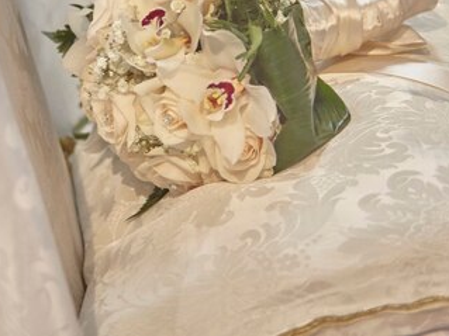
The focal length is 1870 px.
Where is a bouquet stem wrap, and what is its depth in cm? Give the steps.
Location: (366, 18)
Opposite edges: (308, 33), (438, 0)
Apparent size = √((438 - 308)² + (33 - 0)²) = 134 px
Actual size ≈ 11.7 cm
Distance from the camera = focal length × actual size / apparent size = 1870 × 11.7 / 134 = 163.3 cm
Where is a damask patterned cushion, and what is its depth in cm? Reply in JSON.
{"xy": [338, 222], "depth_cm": 144.1}
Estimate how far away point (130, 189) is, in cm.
159.4
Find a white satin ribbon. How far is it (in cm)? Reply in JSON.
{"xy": [383, 37], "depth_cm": 165.6}
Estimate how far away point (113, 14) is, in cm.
151.3
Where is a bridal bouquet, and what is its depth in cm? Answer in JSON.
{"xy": [197, 51], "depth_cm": 149.2}
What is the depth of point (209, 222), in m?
1.482
